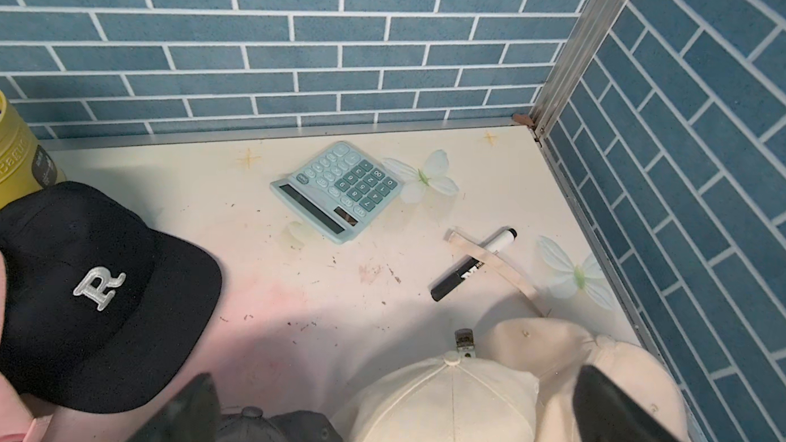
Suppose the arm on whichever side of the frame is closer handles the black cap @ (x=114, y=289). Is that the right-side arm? no
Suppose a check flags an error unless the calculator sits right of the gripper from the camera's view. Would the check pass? no
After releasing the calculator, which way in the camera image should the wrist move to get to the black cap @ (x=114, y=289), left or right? left
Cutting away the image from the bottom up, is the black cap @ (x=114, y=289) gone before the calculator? yes
